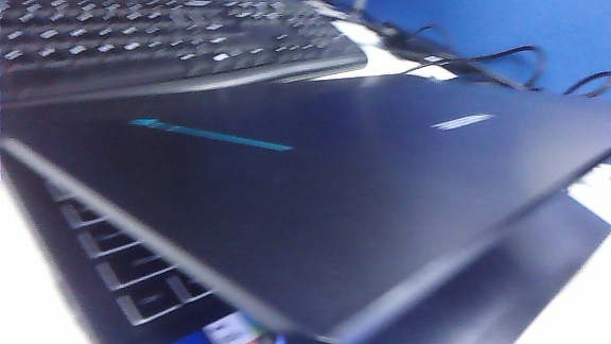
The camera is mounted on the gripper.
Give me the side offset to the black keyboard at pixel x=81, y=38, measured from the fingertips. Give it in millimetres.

It comes to 176 millimetres left.

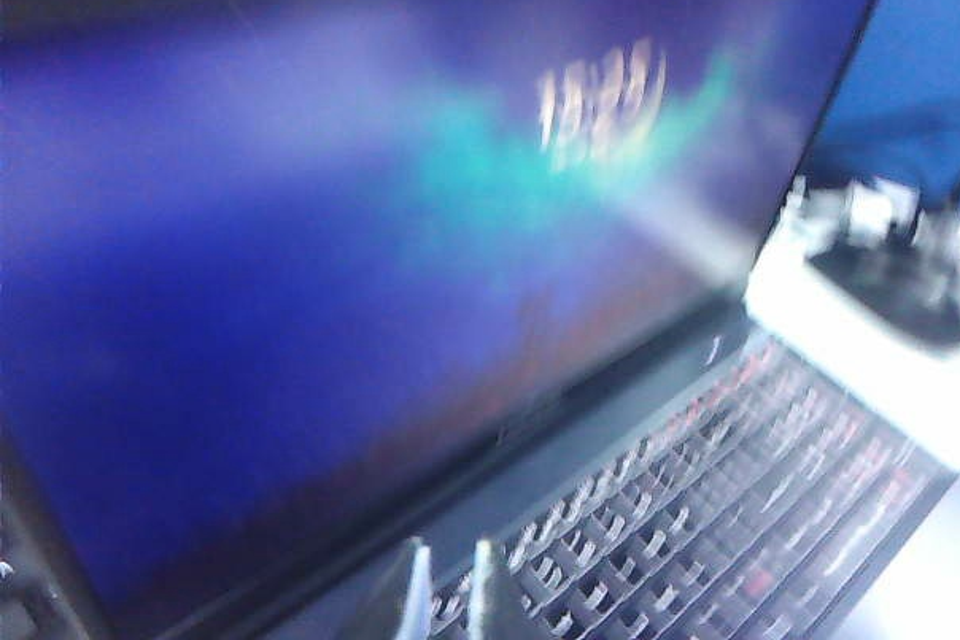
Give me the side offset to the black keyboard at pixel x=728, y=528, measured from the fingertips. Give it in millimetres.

It comes to 99 millimetres right.

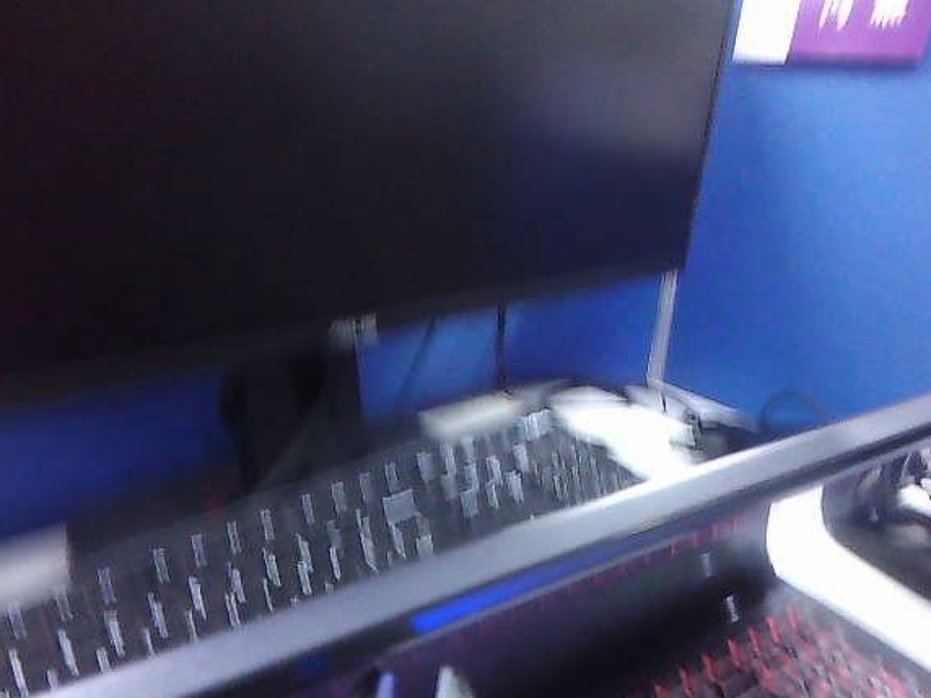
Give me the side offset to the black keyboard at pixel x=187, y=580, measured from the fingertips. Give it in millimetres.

It comes to 140 millimetres left.

